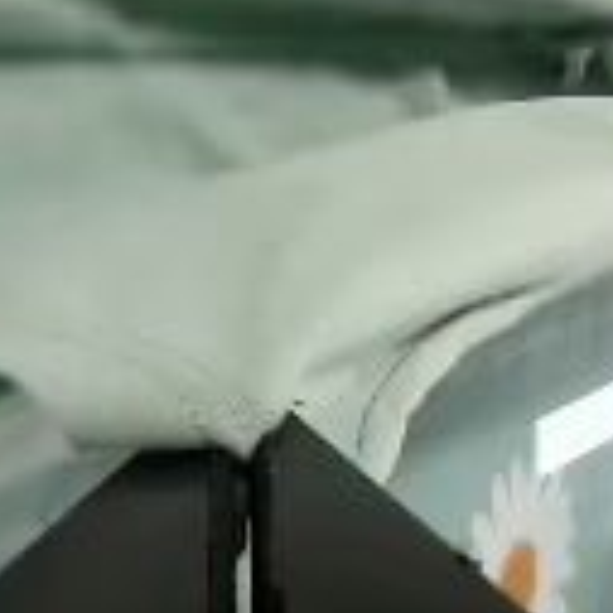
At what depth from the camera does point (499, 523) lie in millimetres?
551

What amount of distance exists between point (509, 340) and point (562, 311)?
53 mm

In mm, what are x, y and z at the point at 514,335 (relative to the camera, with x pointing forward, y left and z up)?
(549, -97, -13)

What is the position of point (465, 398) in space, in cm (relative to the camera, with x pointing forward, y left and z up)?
(52.1, -7.1, -4.1)

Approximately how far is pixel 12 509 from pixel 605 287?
38.1cm

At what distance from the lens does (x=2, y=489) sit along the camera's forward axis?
1.088 feet

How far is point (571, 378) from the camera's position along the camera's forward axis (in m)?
0.597

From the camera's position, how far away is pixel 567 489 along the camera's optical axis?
60.2 centimetres

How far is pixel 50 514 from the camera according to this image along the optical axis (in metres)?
0.346

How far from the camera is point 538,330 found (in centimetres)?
56.7

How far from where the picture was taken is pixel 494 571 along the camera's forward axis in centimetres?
55.2

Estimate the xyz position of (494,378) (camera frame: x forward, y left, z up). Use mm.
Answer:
(539, -86, -33)

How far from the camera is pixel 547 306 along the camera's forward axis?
0.574 meters

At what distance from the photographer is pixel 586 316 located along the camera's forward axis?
60.4cm
